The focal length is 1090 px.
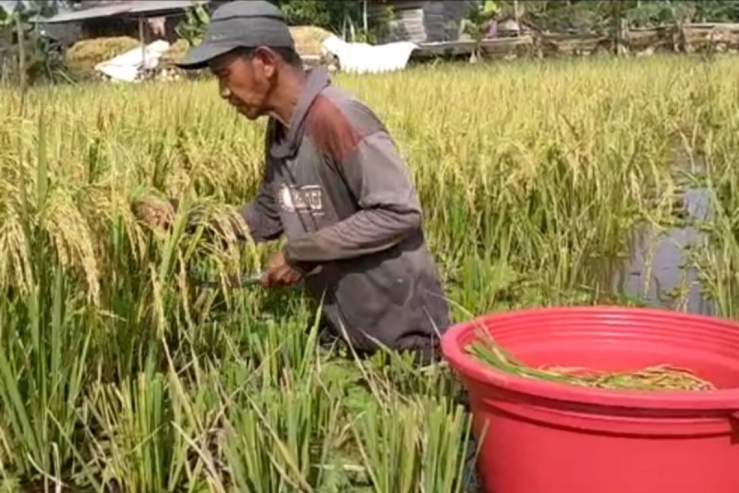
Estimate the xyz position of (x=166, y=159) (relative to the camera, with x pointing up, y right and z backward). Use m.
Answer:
(0.30, -0.71, -3.83)

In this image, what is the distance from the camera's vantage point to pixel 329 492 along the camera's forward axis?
2.11 m

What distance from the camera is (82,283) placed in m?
2.30

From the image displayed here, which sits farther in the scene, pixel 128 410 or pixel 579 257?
pixel 579 257

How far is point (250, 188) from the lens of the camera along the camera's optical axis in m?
4.18

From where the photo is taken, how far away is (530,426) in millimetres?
1897

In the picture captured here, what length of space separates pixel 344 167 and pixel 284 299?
0.73 m

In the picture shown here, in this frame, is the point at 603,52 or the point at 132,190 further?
the point at 603,52

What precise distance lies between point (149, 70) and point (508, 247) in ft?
41.2

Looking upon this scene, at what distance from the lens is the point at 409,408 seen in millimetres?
1984

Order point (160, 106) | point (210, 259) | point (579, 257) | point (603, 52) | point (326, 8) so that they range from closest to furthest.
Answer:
1. point (210, 259)
2. point (579, 257)
3. point (160, 106)
4. point (603, 52)
5. point (326, 8)

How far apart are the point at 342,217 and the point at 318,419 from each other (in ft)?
2.08

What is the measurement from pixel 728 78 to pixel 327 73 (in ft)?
23.9

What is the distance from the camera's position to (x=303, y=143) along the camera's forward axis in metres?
2.72

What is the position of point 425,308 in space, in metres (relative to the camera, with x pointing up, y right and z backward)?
(-0.16, 0.15, -2.84)

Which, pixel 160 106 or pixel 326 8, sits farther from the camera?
pixel 326 8

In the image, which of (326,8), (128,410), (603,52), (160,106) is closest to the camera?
(128,410)

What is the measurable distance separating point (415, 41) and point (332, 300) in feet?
93.7

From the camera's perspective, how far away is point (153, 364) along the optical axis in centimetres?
239

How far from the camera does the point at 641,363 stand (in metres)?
2.28

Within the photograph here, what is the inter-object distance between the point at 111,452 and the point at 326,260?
713mm

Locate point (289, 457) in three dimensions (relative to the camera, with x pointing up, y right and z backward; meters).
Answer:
(-0.37, -0.14, -1.90)

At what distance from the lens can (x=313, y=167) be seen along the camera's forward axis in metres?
2.72
